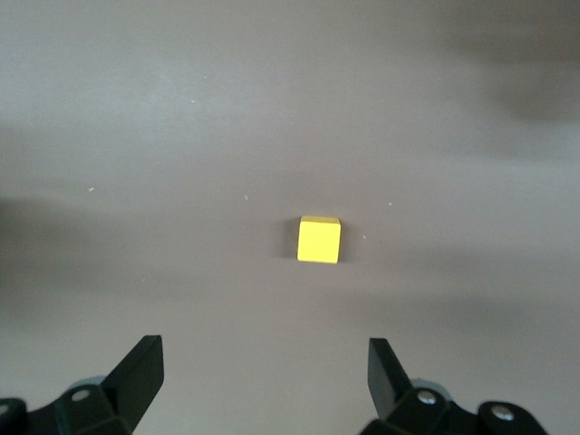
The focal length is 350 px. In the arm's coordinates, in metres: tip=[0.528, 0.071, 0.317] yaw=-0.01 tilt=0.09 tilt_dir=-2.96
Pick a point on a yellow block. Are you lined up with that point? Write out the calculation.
Yellow block: at (319, 237)
Spot straight below the gripper: (300, 240)
Error right in the image: about 0.023 m
Error up in the image: about 0.002 m
Image right, in the arm's axes = (cos(yaw), sin(yaw)) = (cos(-0.01), sin(-0.01)) = (1.000, -0.010)
Image up, in the arm's axes = (-sin(yaw), cos(yaw)) = (0.010, 1.000)
Move = error right * image right + error up * image up = 0.023 * (1.000, -0.010) + 0.002 * (0.010, 1.000) = (0.023, 0.002) m
Target = tip + move = (0.528, 0.071) + (0.023, 0.002) = (0.551, 0.073) m
Length of the move = sqrt(0.023^2 + 0.002^2) = 0.023 m
Lined up (within 0.02 m)? 0.023 >= 0.02, so no
